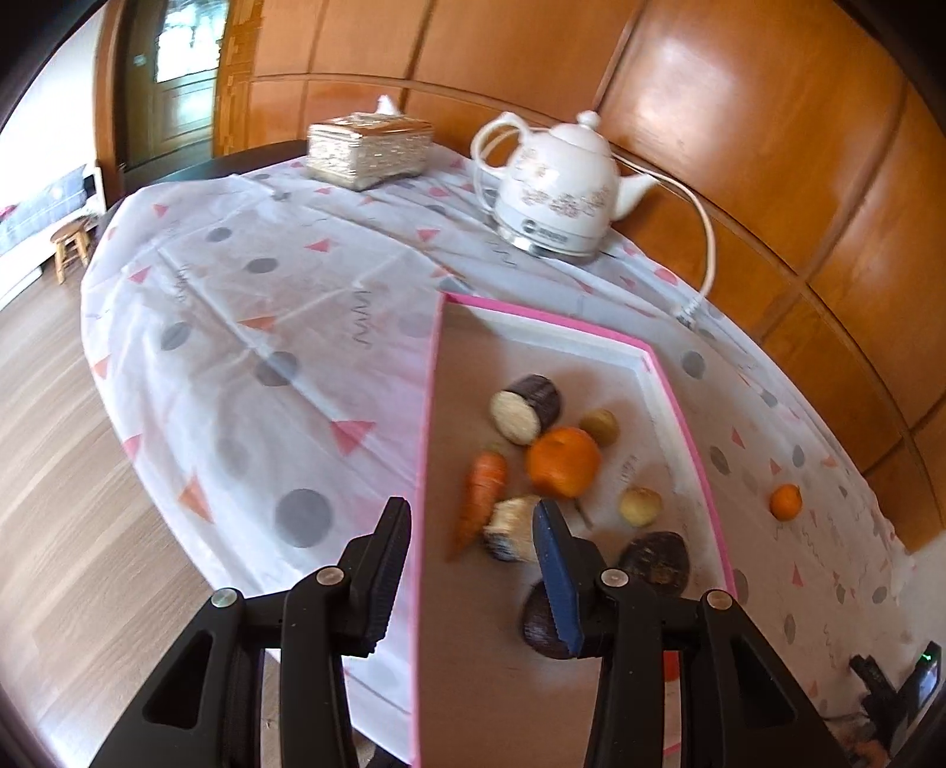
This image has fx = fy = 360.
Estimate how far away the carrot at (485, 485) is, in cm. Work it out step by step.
Actual span ≈ 4.9 cm
Edge pixels: (471, 542), (494, 450)
Span in pixels = √((494 - 471)² + (542 - 450)²) = 95 px
Distance from the camera = focal length × actual span / span in pixels = 360 × 4.9 / 95 = 18.6 cm
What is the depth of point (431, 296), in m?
0.297
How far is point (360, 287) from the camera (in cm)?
28.4
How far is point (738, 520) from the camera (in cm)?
23.6
